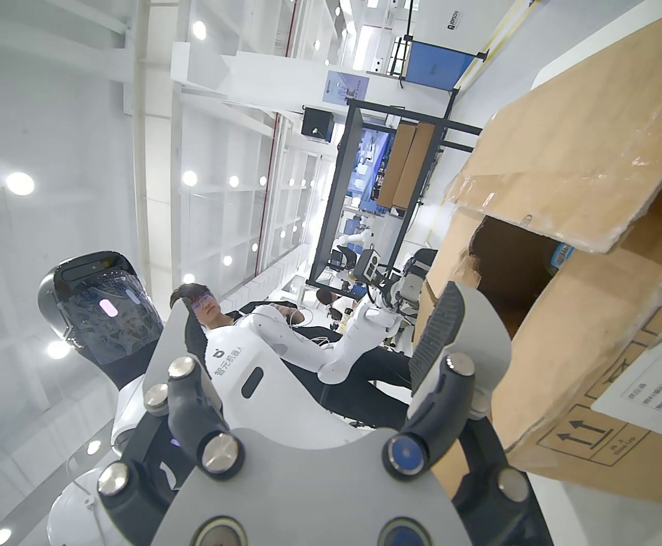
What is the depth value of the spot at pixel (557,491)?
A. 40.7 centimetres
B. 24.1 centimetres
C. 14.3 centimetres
B.
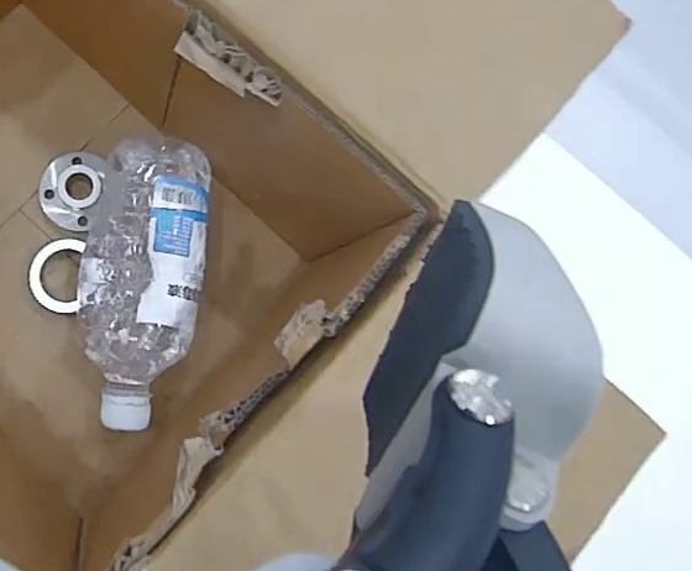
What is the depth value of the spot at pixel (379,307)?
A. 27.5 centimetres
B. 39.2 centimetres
A.
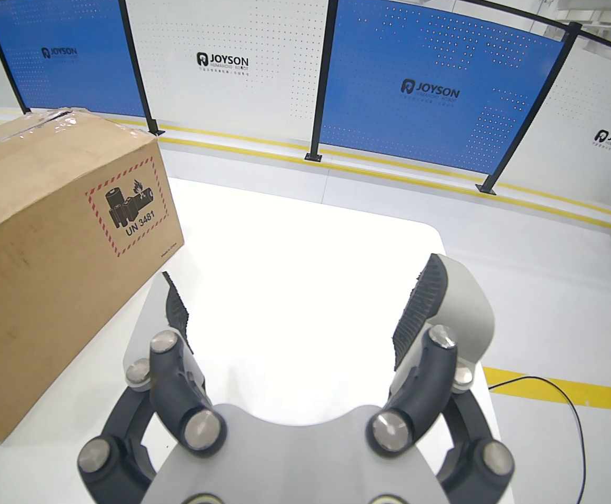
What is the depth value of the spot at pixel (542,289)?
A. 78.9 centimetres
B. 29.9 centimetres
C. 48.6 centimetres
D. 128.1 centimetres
D.
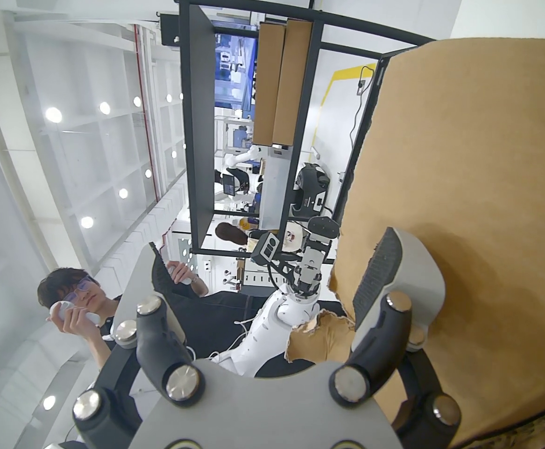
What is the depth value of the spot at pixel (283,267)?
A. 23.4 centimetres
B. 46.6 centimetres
B.
